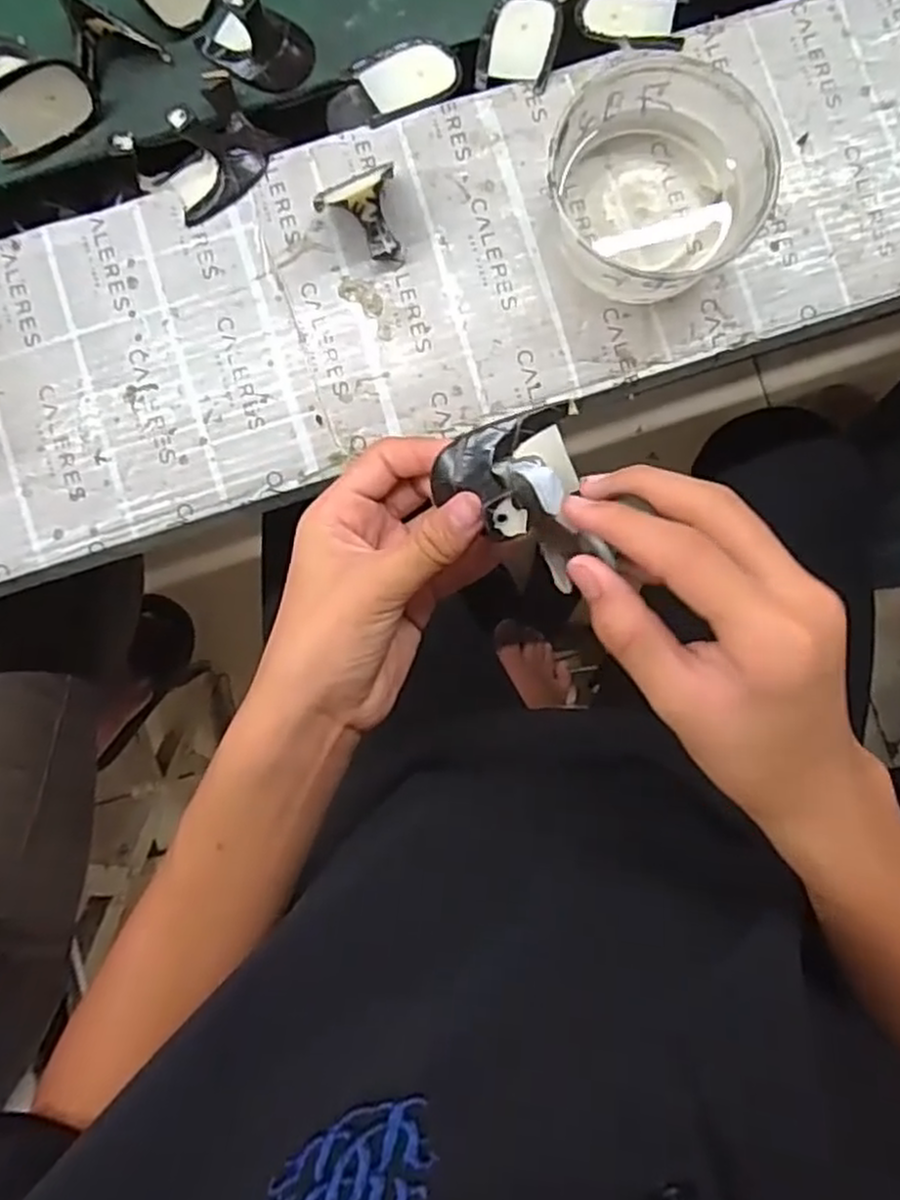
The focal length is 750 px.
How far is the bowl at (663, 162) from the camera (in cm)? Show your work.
Edge pixels: (653, 50), (653, 304)
True size: about 14.1 cm
Size in the image = 304 - 50 = 254 px
Depth = focal length * true size / size in the image = 750 * 14.1 / 254 = 41.6 cm
